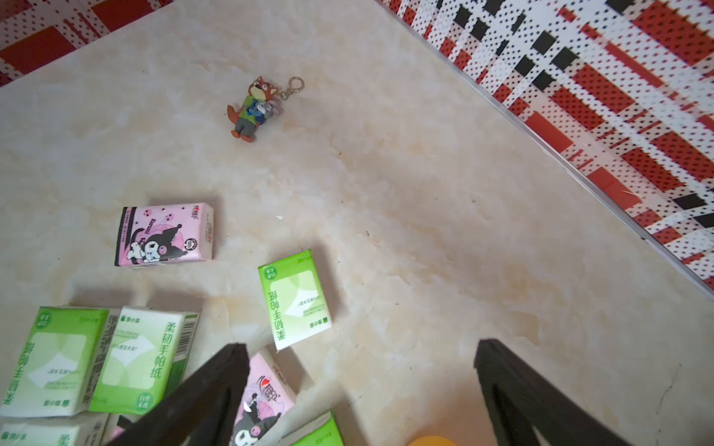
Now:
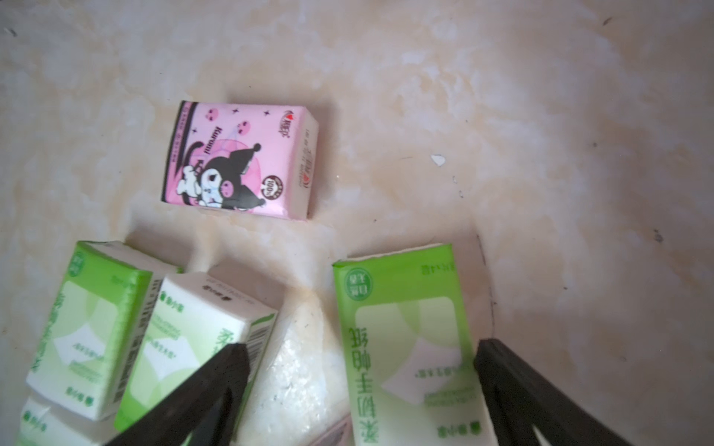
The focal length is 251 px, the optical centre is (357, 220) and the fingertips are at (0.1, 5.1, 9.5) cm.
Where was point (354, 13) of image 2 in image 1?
[227, 149]
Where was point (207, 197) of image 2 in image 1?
[149, 257]
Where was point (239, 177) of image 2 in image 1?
[170, 242]
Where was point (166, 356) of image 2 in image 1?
[129, 350]
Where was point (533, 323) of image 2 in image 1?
[328, 280]
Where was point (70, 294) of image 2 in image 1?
[40, 340]
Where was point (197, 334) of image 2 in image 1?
[151, 331]
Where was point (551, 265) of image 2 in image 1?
[332, 253]
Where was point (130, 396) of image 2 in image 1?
[102, 385]
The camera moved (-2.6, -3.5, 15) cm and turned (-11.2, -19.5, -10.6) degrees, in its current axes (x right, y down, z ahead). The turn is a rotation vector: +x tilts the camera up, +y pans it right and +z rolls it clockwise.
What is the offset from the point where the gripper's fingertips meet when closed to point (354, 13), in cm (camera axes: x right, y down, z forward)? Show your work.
Match in image 1: (227, 149)
Lens distortion: small
With the camera's turn undone = (227, 149) rotated by (11.2, 19.5, 10.6) degrees = (335, 87)
Shift in y = 87 - 13 = 74 px
Pixels from centre = 87 - 220 = -133 px
Depth = (focal length * move down - pixels from centre * move ahead) / shift = (251 * (-3.5) - (-133) * 15) / 74 = (-878.5 - (-1995)) / 74 = 1116.5 / 74 = 15.1 cm
Right of the camera ≈ -0.2 cm
Down from the camera ≈ -11.6 cm
Offset = (right, down, depth) - fingertips = (-0.2, -11.6, 15.1) - (0.1, 5.1, 9.5) = (-0.3, -16.7, 5.6) cm
Between the fingers? no
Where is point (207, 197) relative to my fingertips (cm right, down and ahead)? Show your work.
Match in image 1: (149, 257)
Lens distortion: small
With the camera's turn undone = (149, 257) rotated by (11.2, 19.5, 10.6) degrees = (266, 180)
Shift in x = 266 - 207 = 59 px
Pixels from centre = 266 - 357 = -91 px
Depth = (focal length * move right - pixels from centre * move ahead) / shift = (251 * (-2.6) - (-91) * 15) / 59 = (-652.6 - (-1365)) / 59 = 712.4 / 59 = 12.1 cm
Right of the camera = (x - centre x) * depth / focal length = (207 - 357) * 12.1 / 251 = -7.2 cm
Down from the camera = (y - centre y) * depth / focal length = (197 - 220) * 12.1 / 251 = -1.1 cm
Offset = (right, down, depth) - fingertips = (-7.2, -1.1, 12.1) - (0.1, 5.1, 9.5) = (-7.3, -6.2, 2.6) cm
Between the fingers? no
